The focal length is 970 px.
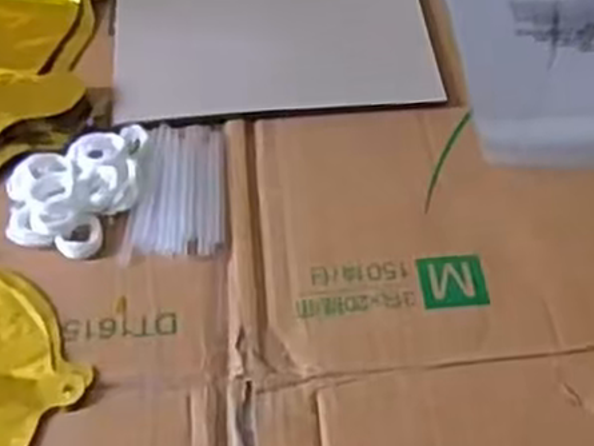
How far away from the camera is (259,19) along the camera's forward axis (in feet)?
2.127

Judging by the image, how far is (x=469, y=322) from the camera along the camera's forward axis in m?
0.477

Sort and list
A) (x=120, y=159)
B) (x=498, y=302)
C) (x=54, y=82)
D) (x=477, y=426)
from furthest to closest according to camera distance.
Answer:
1. (x=54, y=82)
2. (x=120, y=159)
3. (x=498, y=302)
4. (x=477, y=426)

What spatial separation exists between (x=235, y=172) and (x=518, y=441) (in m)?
0.216

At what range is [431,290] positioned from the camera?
19.37 inches

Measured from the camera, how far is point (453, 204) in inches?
20.98

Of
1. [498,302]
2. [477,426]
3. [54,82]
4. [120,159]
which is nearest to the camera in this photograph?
[477,426]

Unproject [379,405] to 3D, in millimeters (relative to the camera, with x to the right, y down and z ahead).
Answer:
(39, 84, 450)

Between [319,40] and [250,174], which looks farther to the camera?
[319,40]

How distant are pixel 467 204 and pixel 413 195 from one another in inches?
1.21

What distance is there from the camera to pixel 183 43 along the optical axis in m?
0.630

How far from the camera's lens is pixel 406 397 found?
0.452 metres

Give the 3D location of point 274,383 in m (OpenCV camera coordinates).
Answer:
(-0.010, 0.075, 0.460)

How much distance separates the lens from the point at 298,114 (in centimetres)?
58.8

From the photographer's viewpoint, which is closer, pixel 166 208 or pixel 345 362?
pixel 345 362

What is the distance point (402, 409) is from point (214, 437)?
0.284 feet

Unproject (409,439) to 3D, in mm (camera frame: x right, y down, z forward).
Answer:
(51, 98, 439)

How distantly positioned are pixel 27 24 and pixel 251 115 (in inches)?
6.95

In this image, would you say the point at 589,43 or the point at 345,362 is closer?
the point at 345,362

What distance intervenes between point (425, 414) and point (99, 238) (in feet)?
0.644

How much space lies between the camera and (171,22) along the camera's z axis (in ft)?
2.112

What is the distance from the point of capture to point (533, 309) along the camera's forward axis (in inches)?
18.96

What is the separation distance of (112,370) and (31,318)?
0.052 metres
